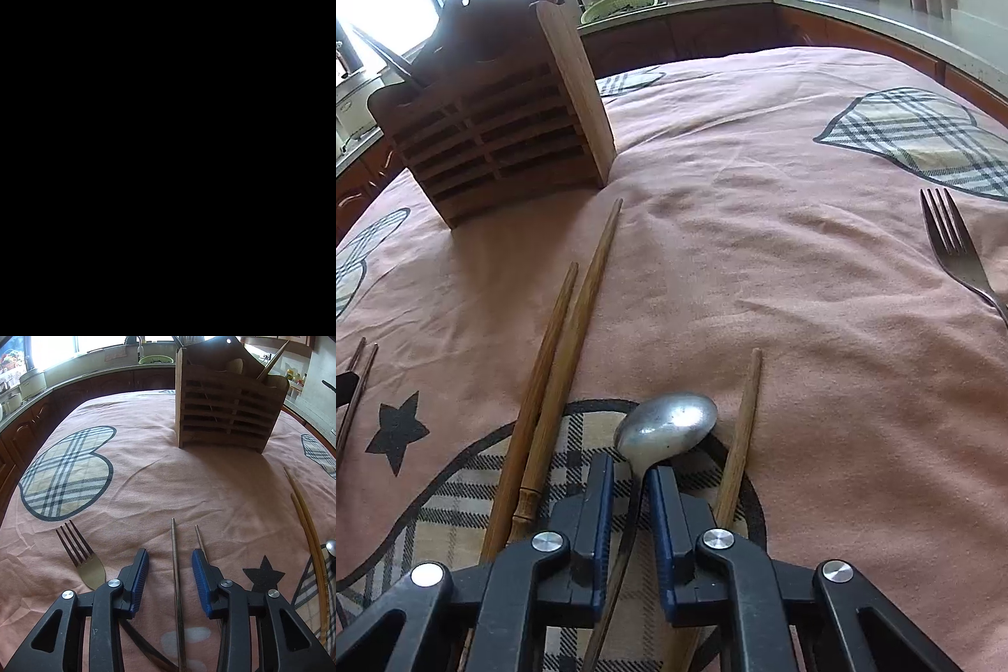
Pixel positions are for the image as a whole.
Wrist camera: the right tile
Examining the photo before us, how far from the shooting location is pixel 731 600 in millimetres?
60

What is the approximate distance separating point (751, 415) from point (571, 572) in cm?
7.3

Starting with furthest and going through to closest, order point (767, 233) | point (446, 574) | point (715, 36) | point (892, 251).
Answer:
point (715, 36)
point (767, 233)
point (892, 251)
point (446, 574)

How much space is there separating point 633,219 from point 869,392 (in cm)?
14.5

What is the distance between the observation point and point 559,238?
8.19 inches

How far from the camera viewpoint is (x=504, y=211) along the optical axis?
25.0 centimetres

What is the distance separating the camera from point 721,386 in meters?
0.131

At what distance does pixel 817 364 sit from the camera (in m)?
0.127

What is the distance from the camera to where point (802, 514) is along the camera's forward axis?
0.329ft

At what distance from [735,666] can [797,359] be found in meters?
0.101

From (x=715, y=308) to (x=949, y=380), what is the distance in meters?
0.093

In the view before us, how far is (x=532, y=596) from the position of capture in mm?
57

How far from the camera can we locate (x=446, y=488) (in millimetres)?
126

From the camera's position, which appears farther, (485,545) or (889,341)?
(889,341)

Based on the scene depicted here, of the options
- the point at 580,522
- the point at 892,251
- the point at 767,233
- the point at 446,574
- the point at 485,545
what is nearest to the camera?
the point at 446,574

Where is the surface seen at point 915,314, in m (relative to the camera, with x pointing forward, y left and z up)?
(0.129, -0.093, 0.009)

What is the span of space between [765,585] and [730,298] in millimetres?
110

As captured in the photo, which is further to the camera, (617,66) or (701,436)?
(617,66)

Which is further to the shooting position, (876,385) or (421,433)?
(421,433)

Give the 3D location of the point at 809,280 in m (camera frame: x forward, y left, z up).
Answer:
(0.152, -0.056, 0.023)

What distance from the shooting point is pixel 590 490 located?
9.6 centimetres

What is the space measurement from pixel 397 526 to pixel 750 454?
14.2 centimetres

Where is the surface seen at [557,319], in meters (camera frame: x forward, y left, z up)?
(0.163, 0.049, 0.007)
